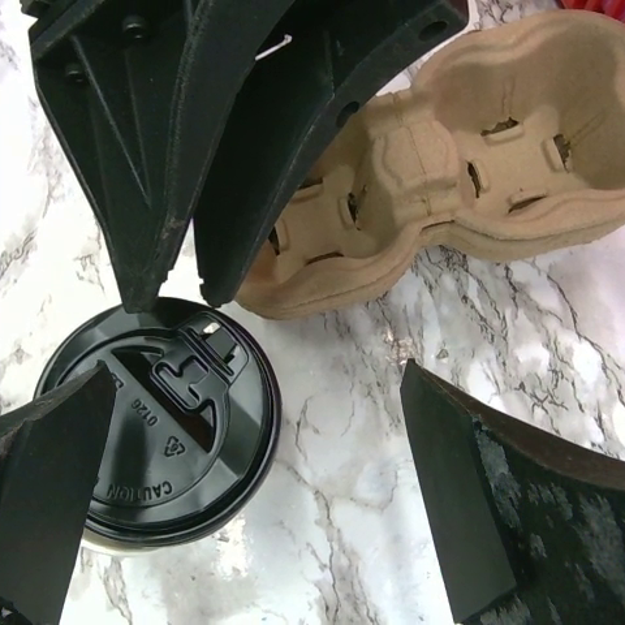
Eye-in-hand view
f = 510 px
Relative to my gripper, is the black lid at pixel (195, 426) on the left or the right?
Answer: Should be left.
